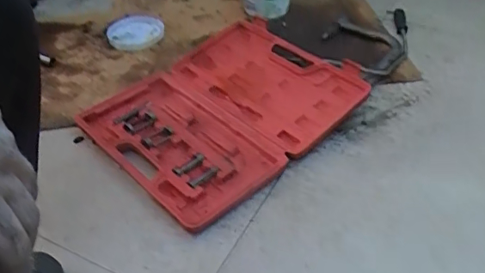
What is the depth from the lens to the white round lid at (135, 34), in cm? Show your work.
Edge pixels: (105, 35), (164, 25)
Physical size parallel to the image plane ~ 12.4 cm
Size in pixels = sqrt((164 - 105)**2 + (35 - 25)**2) = 60 px
Focal length ~ 510 px
Depth = focal length * physical size / size in pixels = 510 * 12.4 / 60 = 105.4 cm
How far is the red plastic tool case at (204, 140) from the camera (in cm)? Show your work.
Edge pixels: (155, 200), (348, 61)
Physical size parallel to the image plane ~ 40.2 cm
Size in pixels = sqrt((348 - 155)**2 + (200 - 61)**2) = 238 px
Depth = focal length * physical size / size in pixels = 510 * 40.2 / 238 = 86.1 cm
